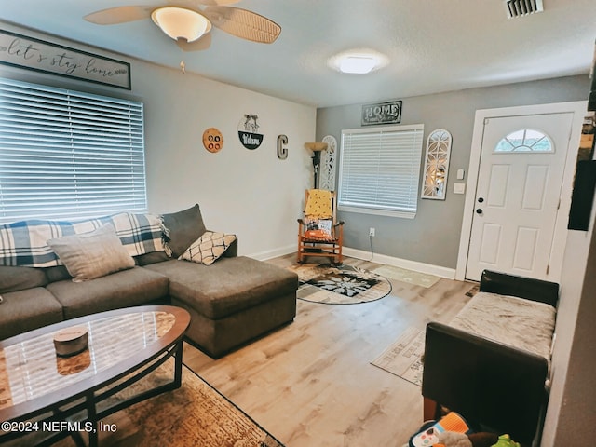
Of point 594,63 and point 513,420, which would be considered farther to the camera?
point 513,420

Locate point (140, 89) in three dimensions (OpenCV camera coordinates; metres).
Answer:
(-1.58, -1.34, 3.09)

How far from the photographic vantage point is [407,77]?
10.8ft

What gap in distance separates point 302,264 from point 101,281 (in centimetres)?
263

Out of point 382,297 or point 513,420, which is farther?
point 382,297

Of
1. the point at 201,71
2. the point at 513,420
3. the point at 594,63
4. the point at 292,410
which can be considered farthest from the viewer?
the point at 201,71

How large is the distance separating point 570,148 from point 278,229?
3.61m

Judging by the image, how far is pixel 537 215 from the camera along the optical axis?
3355mm

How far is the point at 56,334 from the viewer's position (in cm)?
151

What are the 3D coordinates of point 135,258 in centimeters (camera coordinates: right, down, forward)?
(-148, 32, 279)

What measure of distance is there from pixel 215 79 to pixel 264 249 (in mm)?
2362

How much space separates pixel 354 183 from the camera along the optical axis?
488 cm

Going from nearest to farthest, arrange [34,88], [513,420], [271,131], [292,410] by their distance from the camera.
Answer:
[513,420], [292,410], [34,88], [271,131]

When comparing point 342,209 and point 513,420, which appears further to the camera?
point 342,209

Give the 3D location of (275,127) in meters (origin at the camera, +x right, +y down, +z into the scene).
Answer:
(-0.33, -1.41, 4.50)

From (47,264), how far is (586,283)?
3.00m

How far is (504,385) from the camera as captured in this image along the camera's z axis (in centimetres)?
133

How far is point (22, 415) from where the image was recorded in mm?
1050

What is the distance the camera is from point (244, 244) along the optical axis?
14.3 feet

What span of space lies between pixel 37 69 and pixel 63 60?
0.21 m

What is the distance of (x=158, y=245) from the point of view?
9.73 feet

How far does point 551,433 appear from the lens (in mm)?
821

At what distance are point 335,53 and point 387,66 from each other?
61 cm
